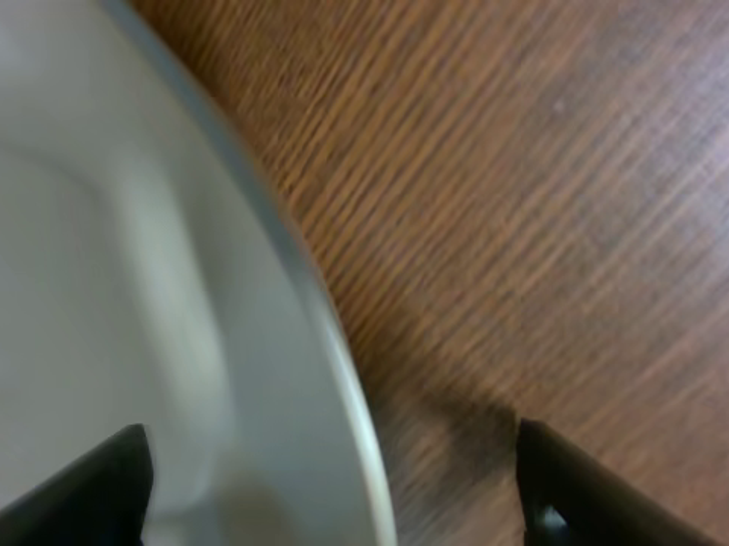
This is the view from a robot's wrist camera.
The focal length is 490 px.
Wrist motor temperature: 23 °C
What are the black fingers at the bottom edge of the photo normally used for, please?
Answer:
They are normally used for gripping and holding objects.
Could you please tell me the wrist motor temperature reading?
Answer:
23 °C
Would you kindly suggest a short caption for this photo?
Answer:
Close-up view from a robot's gripper
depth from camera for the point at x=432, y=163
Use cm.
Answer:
9.1 cm
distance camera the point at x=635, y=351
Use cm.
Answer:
9.6 cm
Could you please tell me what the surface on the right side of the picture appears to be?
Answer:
A brown wood-grain surface
